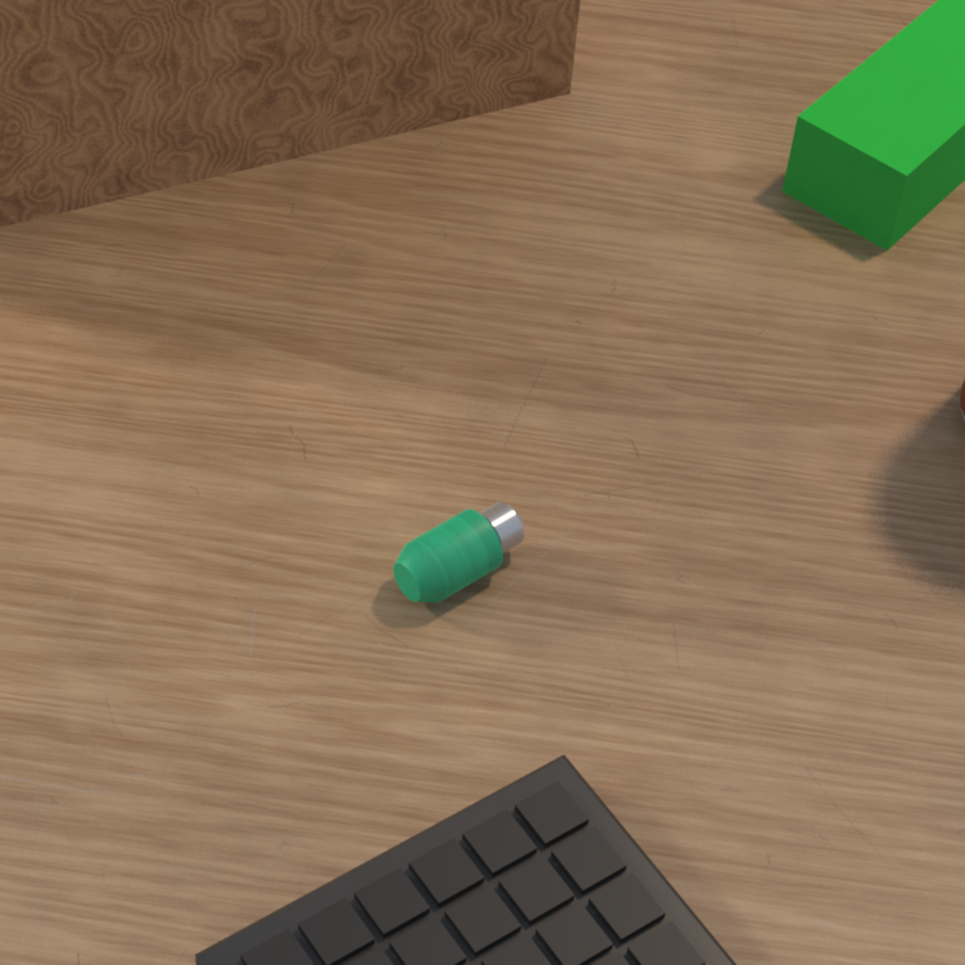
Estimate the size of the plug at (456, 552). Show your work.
Real span ≈ 4.7 cm
Opposite edges: (398, 586), (520, 517)
Span in the image = sqrt((520 - 398)^2 + (586 - 517)^2) = 140 px
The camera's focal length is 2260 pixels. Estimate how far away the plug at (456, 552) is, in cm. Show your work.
Depth = focal length * real span / span in the image = 2260 * 4.7 / 140 = 75.9 cm
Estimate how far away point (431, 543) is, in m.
0.74
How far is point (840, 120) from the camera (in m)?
0.87
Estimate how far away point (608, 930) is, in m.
0.66
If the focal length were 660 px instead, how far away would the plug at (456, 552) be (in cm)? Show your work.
Depth = focal length * real span / span in the image = 660 * 4.7 / 140 = 22.2 cm
